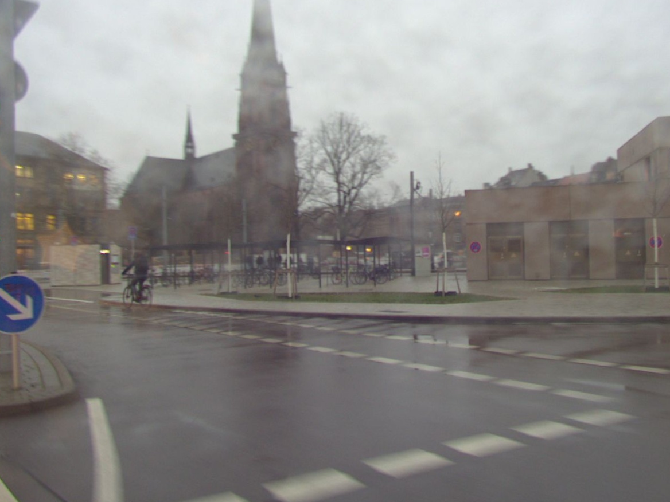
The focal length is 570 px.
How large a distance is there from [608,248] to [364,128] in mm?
51299

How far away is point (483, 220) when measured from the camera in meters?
28.5

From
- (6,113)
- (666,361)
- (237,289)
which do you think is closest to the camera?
(6,113)

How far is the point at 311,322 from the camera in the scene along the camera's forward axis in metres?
12.9

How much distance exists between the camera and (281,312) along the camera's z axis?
15.1m

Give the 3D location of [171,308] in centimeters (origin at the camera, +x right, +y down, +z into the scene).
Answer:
(-505, 174, 1802)

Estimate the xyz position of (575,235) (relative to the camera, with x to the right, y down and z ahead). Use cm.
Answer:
(1184, -75, 2770)

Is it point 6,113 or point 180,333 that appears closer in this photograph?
point 6,113

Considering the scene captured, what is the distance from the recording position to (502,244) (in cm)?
2857

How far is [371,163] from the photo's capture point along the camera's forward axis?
74291 millimetres

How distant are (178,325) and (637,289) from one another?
58.4 ft

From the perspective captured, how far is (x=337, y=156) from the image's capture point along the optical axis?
238 feet

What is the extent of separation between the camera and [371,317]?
13633 mm

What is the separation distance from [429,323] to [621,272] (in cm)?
1835

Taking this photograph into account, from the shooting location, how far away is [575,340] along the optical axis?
2750 cm

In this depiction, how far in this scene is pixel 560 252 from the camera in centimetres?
2790

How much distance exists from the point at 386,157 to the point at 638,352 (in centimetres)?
5540

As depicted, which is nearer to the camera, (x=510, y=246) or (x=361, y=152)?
(x=510, y=246)

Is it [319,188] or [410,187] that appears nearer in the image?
[410,187]

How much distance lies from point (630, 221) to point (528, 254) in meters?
4.96

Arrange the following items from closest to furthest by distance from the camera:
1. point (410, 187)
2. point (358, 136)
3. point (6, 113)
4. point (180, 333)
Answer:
point (6, 113) → point (180, 333) → point (410, 187) → point (358, 136)

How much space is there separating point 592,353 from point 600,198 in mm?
7220

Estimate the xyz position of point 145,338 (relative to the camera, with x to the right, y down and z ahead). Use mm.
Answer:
(-5821, 2634, 17960)
